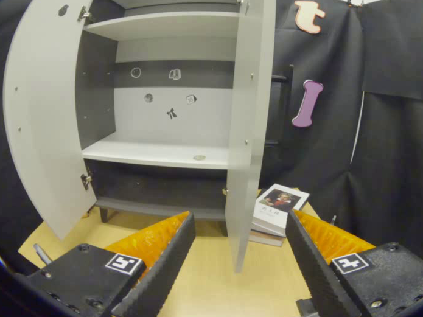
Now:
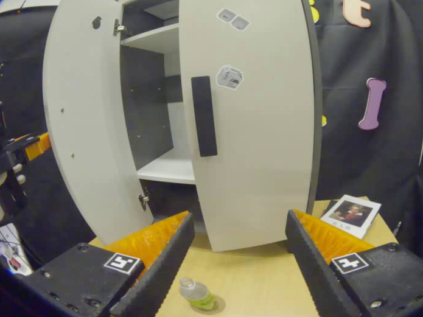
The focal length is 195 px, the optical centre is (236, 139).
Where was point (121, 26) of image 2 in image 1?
[87, 13]
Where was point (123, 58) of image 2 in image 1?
[82, 43]
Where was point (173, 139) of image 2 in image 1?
[116, 122]
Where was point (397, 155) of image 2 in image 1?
[329, 152]
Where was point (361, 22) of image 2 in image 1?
[311, 29]
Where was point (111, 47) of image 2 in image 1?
[74, 32]
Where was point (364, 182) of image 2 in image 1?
[295, 174]
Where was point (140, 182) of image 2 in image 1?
[84, 162]
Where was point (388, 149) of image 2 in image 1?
[319, 145]
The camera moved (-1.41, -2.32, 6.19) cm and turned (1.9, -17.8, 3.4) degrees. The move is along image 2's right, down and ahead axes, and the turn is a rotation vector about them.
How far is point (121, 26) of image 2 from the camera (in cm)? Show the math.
Match in image 1: (87, 13)
Lens distortion: too large to triangulate
Depth ≈ 38.8 cm
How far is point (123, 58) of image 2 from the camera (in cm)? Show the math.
Match in image 1: (82, 43)
Lens distortion: too large to triangulate
Depth ≈ 44.5 cm
